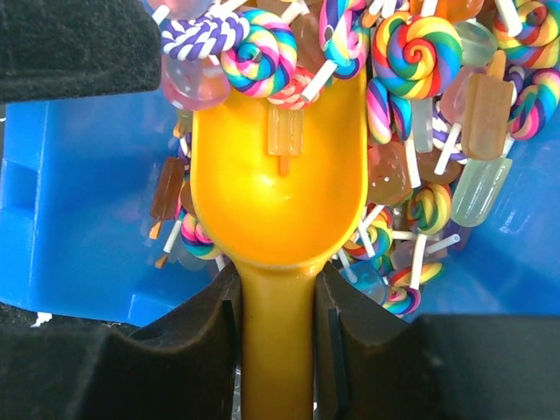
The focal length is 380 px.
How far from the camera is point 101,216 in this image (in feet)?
0.394

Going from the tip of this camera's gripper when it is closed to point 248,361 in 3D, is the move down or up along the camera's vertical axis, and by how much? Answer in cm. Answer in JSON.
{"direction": "down", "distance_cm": 2.5}

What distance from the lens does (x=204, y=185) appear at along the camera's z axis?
0.128m

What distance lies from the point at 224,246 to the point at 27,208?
52 millimetres

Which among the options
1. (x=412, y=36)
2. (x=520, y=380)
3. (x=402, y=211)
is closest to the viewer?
(x=520, y=380)

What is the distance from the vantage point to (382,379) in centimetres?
4.8

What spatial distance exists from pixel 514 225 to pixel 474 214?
0.016 meters

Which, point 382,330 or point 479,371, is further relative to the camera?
point 382,330

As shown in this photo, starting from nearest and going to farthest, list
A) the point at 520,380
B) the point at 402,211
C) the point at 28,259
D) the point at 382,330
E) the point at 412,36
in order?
the point at 520,380, the point at 382,330, the point at 28,259, the point at 412,36, the point at 402,211

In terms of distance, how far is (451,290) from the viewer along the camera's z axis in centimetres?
15.0

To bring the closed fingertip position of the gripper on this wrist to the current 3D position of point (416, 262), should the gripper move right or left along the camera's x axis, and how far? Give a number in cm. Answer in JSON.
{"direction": "right", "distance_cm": 5.3}

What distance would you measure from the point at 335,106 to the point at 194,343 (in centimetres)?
10.2

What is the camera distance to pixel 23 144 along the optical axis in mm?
88

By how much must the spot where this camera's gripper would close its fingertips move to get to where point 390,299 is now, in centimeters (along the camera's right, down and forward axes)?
(4.9, 1.9, 1.6)

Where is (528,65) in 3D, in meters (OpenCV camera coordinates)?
(0.077, -0.045, 0.115)

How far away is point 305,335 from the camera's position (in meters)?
0.113

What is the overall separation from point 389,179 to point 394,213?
2.4 cm

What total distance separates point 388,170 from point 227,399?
9.1 cm

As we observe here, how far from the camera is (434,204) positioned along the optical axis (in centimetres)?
13.8

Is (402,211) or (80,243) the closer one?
(80,243)

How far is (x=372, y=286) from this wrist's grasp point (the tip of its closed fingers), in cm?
4.1

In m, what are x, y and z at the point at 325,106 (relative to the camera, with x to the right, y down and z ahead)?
(0.016, -0.038, 0.138)

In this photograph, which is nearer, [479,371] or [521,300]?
[479,371]

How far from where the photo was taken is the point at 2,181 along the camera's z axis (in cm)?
9.1

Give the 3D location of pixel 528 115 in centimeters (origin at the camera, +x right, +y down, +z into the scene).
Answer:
(7.8, -3.0, 11.8)

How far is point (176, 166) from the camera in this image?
0.158 m

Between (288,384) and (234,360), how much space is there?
0.073ft
